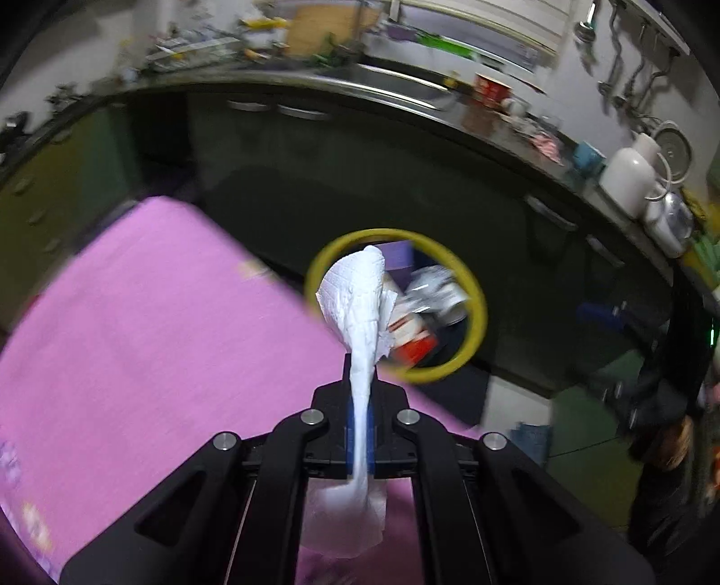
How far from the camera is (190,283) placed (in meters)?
0.249

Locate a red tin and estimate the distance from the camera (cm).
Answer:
(490, 88), 62.9 cm

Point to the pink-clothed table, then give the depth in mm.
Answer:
[135,338], 203 mm

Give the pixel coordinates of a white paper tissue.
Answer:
(355,297)

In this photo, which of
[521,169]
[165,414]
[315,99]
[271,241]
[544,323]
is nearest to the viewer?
[165,414]

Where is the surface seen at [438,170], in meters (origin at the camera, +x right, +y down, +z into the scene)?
(0.178, -0.275, 0.550)

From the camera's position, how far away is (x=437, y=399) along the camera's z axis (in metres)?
0.925

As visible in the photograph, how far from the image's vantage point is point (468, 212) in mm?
592

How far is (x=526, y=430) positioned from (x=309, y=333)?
42.37 inches

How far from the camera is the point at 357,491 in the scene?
83 mm

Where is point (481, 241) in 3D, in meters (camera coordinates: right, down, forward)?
(0.306, -0.135, 0.632)

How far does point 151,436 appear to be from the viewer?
16.1 cm

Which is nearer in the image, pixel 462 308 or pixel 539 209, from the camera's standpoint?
pixel 462 308

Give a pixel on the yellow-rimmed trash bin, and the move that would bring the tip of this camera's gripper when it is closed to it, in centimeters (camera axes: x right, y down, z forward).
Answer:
(477, 306), offset (16.6, -1.9, 23.1)

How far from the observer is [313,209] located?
31.54 inches

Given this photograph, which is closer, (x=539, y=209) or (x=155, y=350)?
(x=155, y=350)

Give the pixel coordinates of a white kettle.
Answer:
(630, 180)

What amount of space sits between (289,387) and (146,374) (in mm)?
138

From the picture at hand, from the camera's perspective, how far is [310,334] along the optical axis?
0.247 metres

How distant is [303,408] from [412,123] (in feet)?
1.810

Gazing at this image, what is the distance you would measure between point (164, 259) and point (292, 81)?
1.833 ft

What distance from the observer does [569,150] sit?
2.135ft
